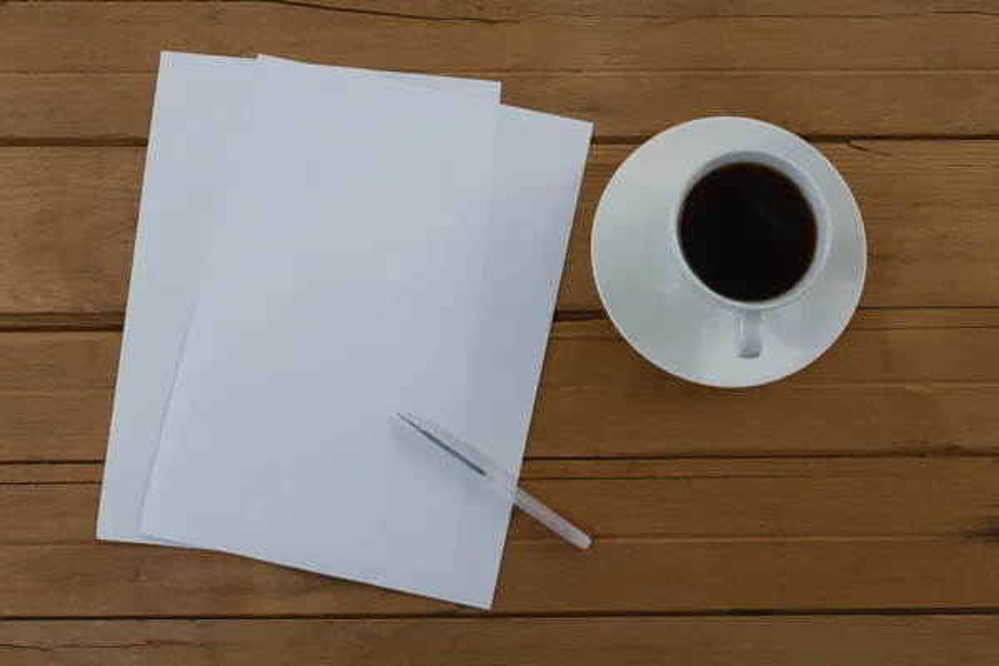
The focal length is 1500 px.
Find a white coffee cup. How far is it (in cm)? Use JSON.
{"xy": [755, 308], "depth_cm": 81.8}
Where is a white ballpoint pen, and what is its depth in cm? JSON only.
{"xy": [498, 480], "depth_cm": 89.6}
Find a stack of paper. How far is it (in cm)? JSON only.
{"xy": [337, 318], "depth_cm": 90.3}
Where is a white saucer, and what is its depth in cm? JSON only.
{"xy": [670, 295], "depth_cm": 86.5}
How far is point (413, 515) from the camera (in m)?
0.898
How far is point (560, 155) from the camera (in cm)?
90.7
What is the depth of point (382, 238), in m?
0.906
